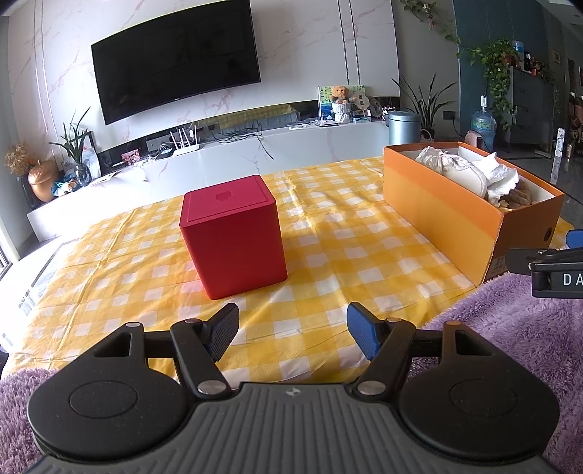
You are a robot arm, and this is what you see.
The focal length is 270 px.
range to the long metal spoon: Can't see any long metal spoon.
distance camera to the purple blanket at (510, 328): 0.173 metres.
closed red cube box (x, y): (233, 236)
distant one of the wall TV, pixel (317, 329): The wall TV.
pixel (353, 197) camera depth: 0.559 metres.
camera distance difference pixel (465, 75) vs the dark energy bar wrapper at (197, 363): Not in frame.
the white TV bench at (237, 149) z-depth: 1.775 metres.
